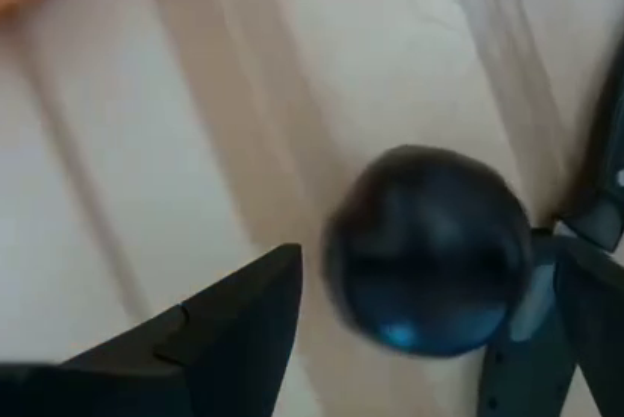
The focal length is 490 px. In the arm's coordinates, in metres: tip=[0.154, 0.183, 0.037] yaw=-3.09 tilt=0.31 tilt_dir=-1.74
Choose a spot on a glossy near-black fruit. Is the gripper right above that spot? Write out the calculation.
Glossy near-black fruit: pixel (429, 234)
Going straight down, the gripper lands at: (432, 265)
Gap right in the image ~ 0.000 m
Gap up in the image ~ 0.007 m
Image right, in the arm's axes = (cos(yaw), sin(yaw)) = (cos(-3.09), sin(-3.09)) = (-0.999, -0.052)
Image up, in the arm's axes = (-sin(yaw), cos(yaw)) = (0.052, -0.999)
Move = gap right * image right + gap up * image up = 0.000 * (-0.999, -0.052) + 0.007 * (0.052, -0.999) = (0.000, -0.007) m
Goal = tip + move = (0.154, 0.183) + (0.000, -0.007) = (0.154, 0.176) m
Distance to move = sqrt(0.000**2 + (-0.007)**2) = 0.007 m
Lined up (within 0.02 m)? 0.007 < 0.02, so yes
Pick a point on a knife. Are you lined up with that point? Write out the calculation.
Knife: pixel (529, 361)
Going straight down, the gripper lands at: (432, 265)
Gap right in the image ~ 0.036 m
Gap up in the image ~ -0.038 m
Image right, in the arm's axes = (cos(yaw), sin(yaw)) = (cos(-3.09), sin(-3.09)) = (-0.999, -0.052)
Image up, in the arm's axes = (-sin(yaw), cos(yaw)) = (0.052, -0.999)
Move = gap right * image right + gap up * image up = 0.036 * (-0.999, -0.052) + (-0.038) * (0.052, -0.999) = (-0.038, 0.036) m
Goal = tip + move = (0.154, 0.183) + (-0.038, 0.036) = (0.116, 0.219) m
Distance to move = sqrt((-0.038)**2 + 0.036**2) = 0.052 m
Lined up (within 0.02 m)? 0.052 >= 0.02, so no
